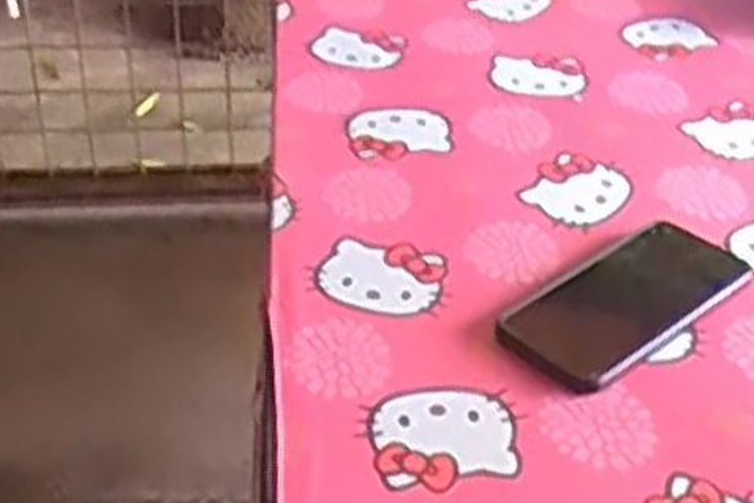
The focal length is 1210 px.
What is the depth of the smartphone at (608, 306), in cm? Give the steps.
Edges: (530, 366), (714, 244)
Real size parallel to the image plane ≈ 13.3 cm
Size in pixels = √((714 - 530)² + (366 - 244)²) = 221 px
Depth = focal length × real size / size in pixels = 1210 × 13.3 / 221 = 72.8 cm
